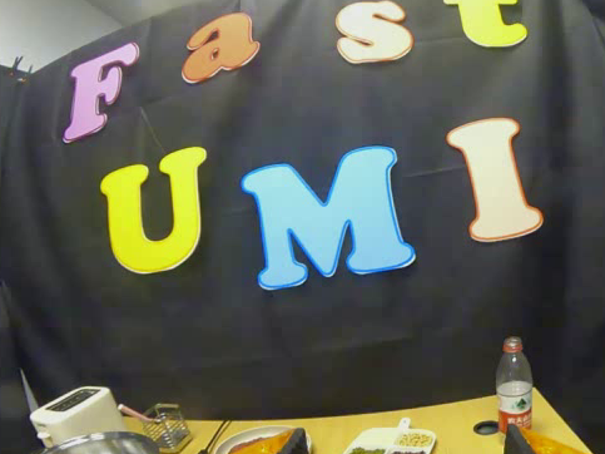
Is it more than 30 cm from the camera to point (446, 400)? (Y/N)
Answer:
Y
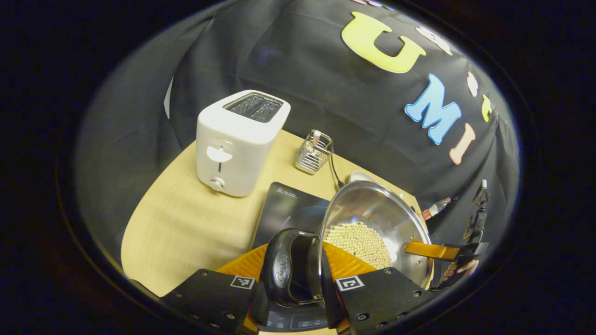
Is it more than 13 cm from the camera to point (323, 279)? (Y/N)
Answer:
N
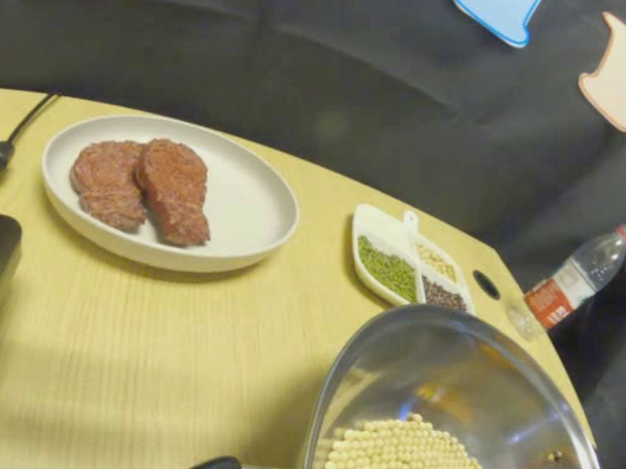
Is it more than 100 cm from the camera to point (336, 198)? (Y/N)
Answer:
N
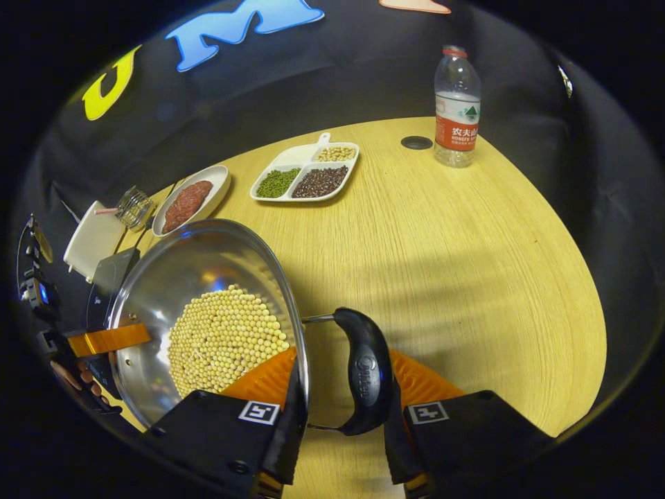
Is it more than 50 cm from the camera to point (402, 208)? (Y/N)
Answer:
N
